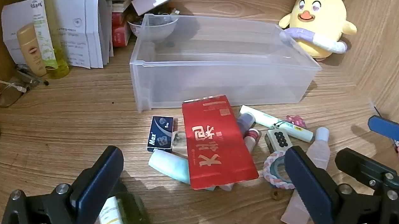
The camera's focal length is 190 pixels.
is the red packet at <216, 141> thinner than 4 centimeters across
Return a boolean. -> False
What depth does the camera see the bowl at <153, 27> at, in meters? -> About 0.330 meters.
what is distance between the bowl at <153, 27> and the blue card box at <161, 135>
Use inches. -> About 8.1 inches.
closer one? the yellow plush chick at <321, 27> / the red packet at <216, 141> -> The red packet.
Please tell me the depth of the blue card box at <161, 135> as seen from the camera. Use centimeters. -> About 21.5 centimeters.
